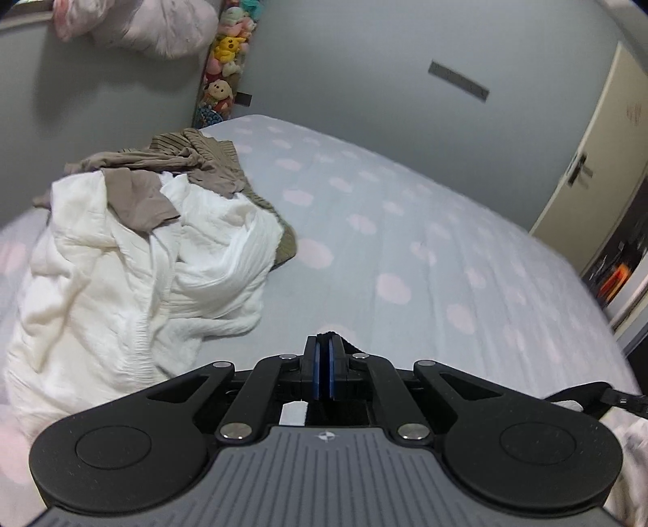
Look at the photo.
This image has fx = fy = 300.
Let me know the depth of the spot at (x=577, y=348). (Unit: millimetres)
around 573 millimetres
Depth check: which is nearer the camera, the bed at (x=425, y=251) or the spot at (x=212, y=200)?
the spot at (x=212, y=200)
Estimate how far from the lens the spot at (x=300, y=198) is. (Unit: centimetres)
around 62.1 centimetres
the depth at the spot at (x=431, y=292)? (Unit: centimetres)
around 52.8 centimetres
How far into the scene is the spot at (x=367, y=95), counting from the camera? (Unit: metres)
around 1.519 metres
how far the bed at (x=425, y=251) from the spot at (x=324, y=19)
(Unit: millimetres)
around 1546 millimetres
